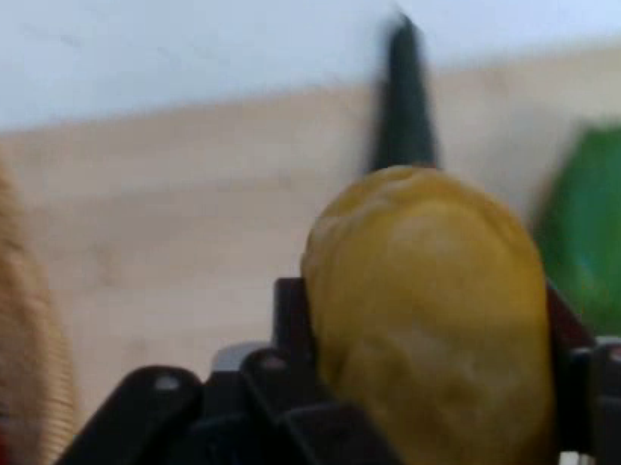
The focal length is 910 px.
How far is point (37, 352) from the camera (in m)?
0.363
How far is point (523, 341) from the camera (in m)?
0.150
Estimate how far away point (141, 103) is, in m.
0.490
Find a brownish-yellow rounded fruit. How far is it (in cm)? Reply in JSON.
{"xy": [421, 273], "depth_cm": 15.3}
